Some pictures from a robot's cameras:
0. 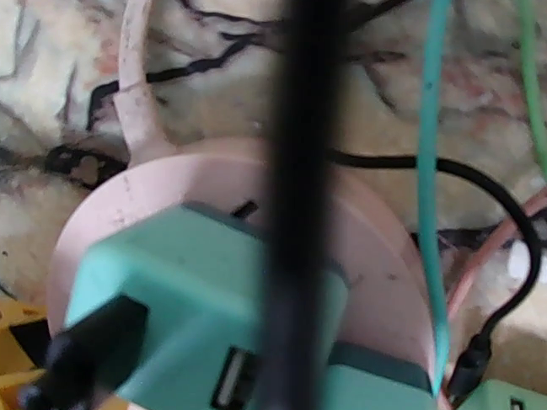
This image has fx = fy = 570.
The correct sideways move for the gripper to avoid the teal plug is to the right.
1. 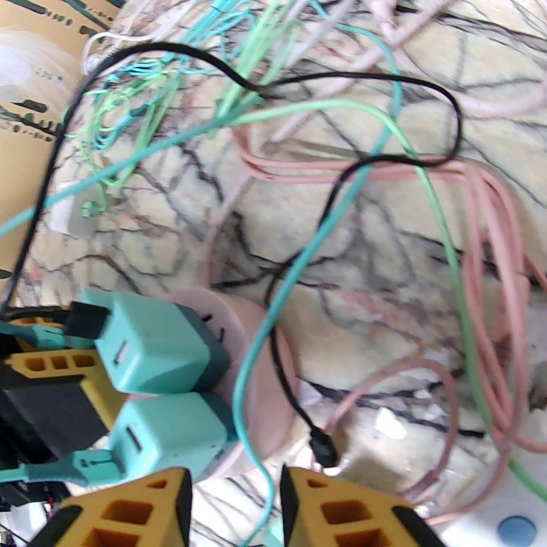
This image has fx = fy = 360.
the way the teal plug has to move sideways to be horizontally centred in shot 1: right.
